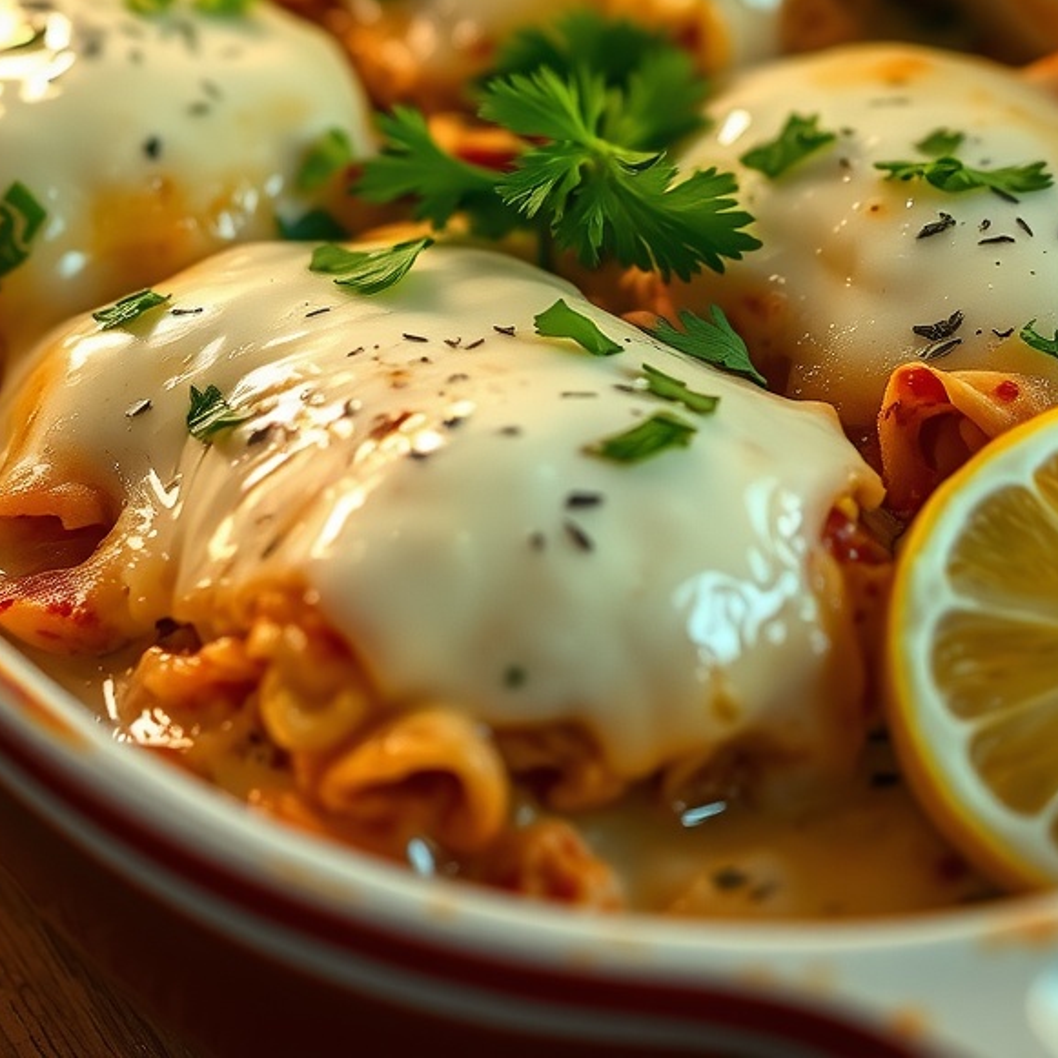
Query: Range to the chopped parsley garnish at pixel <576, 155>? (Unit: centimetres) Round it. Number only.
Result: 47
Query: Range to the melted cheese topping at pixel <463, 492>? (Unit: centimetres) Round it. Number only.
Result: 41
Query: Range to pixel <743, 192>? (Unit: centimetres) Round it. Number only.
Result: 48
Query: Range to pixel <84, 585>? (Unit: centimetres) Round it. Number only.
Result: 44
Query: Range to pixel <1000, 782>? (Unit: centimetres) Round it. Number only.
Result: 41
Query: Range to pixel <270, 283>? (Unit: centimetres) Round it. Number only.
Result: 46
